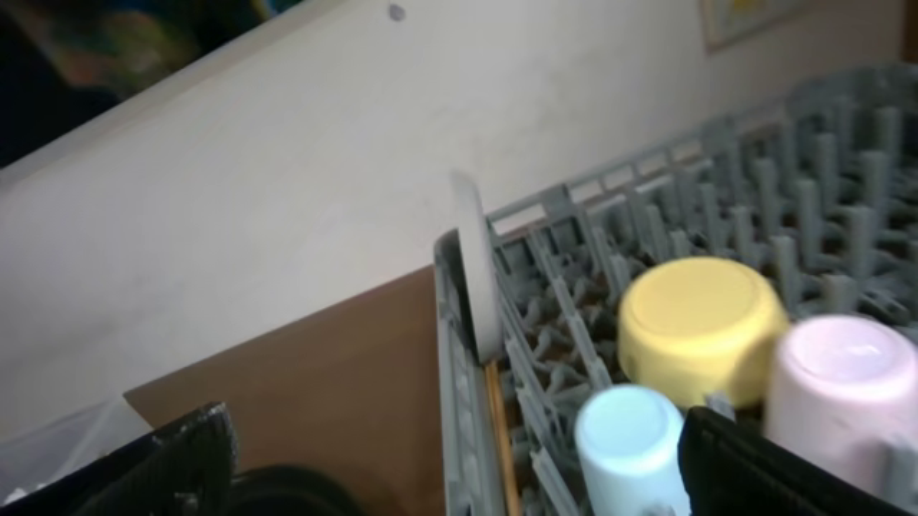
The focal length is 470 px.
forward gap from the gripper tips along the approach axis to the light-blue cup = 120 millimetres.
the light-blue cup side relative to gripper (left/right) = Right.
